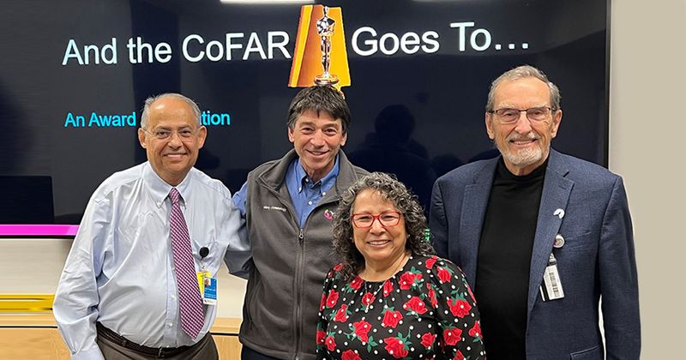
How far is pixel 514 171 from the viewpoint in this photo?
1926mm

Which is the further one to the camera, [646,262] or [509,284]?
[646,262]

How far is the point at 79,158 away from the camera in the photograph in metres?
3.13

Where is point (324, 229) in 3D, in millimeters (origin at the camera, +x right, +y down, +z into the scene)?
(-63, 169, 2053)

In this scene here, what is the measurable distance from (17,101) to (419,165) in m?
2.12

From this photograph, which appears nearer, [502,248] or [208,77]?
[502,248]

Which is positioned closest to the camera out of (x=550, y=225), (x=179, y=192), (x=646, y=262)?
(x=550, y=225)

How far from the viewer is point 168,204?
213 centimetres

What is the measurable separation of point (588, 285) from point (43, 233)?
106 inches

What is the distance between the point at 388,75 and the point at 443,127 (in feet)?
1.20

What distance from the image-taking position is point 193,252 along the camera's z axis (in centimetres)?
214

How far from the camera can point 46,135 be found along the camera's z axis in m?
3.14

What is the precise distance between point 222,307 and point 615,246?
6.95 ft

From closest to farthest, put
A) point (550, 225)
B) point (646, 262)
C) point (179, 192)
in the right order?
point (550, 225)
point (179, 192)
point (646, 262)

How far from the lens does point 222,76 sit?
3.02 m

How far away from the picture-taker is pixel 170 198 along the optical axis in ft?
7.00

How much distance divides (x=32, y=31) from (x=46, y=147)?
1.99 feet

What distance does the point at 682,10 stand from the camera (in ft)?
9.09

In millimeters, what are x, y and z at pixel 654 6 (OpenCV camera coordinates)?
(1452, -809, 2797)

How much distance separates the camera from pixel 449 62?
2893 millimetres

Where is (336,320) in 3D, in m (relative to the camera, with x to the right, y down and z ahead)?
(-0.02, 0.42, 1.81)

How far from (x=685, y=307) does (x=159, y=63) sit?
9.36ft

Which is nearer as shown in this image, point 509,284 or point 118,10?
point 509,284
